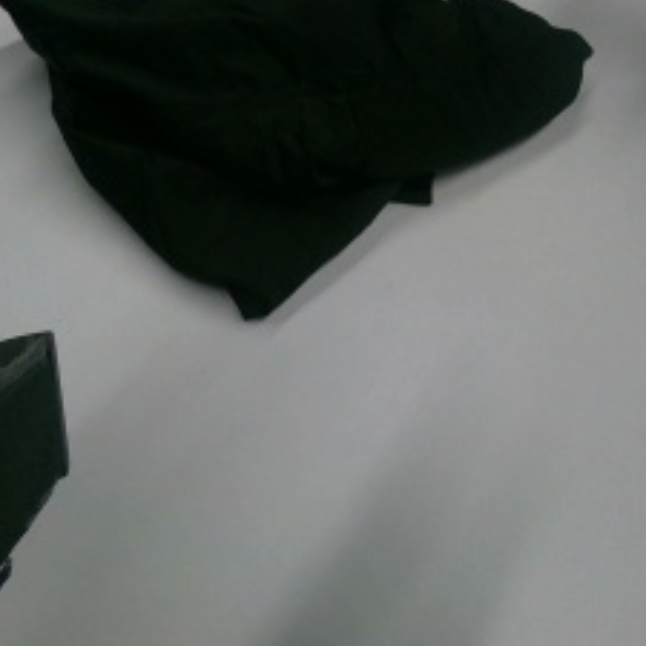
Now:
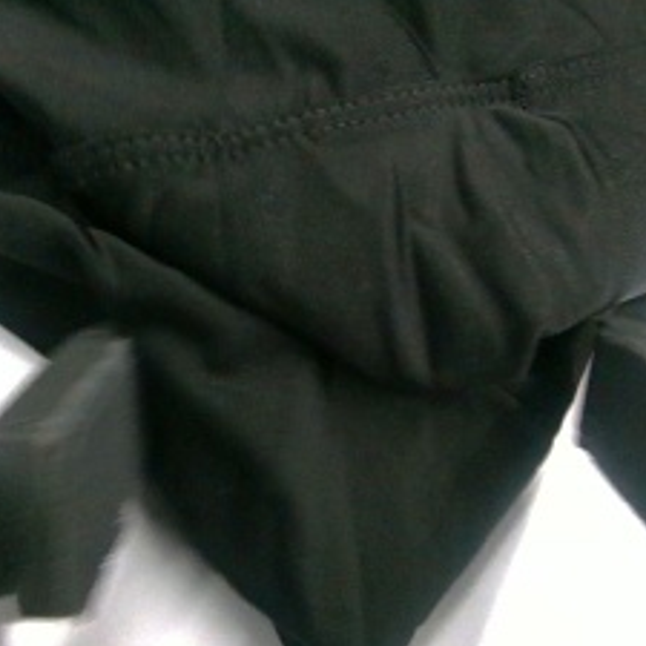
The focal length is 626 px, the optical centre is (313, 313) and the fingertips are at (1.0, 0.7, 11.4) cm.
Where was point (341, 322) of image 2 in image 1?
[249, 163]
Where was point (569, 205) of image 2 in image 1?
[343, 125]
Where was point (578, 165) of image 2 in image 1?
[348, 112]
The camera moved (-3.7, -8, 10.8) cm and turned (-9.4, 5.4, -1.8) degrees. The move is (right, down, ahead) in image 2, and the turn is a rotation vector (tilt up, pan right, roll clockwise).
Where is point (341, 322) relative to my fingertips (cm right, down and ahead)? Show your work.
Match in image 1: (249, 163)
Lens distortion: small
Corrected for the turn = (249, 163) rotated by (9.4, -5.4, 1.8) degrees = (190, 43)
Shift in y = 43 - 322 = -279 px
Pixels from centre = 43 - 313 = -270 px
Depth = (focal length * move down - pixels from centre * move ahead) / shift = (626 * (-8) - (-270) * 10.8) / (-279) = (-5008 - (-2916)) / (-279) = -2092 / (-279) = 7.5 cm
Right of the camera = (x - centre x) * depth / focal length = (341 - 313) * 7.5 / 626 = 0.3 cm
Down from the camera = (y - centre y) * depth / focal length = (322 - 313) * 7.5 / 626 = 0.1 cm
From the fingertips = (right, down, depth) - fingertips = (0.3, 0.1, 7.5) - (1.0, 0.7, 11.4) = (-0.7, -0.6, -3.9) cm
Between the fingers? maybe
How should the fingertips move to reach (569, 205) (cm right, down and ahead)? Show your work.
Match in image 1: (343, 125)
Lens distortion: small
Corrected for the turn = (343, 125) rotated by (9.4, -5.4, 1.8) degrees = (292, 6)
Shift in x = 292 - 569 = -277 px
Pixels from centre = 292 - 313 = -21 px
Depth = (focal length * move right - pixels from centre * move ahead) / shift = (626 * (-3.7) - (-21) * 10.8) / (-277) = (-2316.2 - (-226.8)) / (-277) = -2089.4 / (-277) = 7.5 cm
Right of the camera = (x - centre x) * depth / focal length = (569 - 313) * 7.5 / 626 = 3.1 cm
Down from the camera = (y - centre y) * depth / focal length = (205 - 313) * 7.5 / 626 = -1.3 cm
From the fingertips = (right, down, depth) - fingertips = (3.1, -1.3, 7.5) - (1.0, 0.7, 11.4) = (2.1, -2.0, -3.9) cm
Between the fingers? no
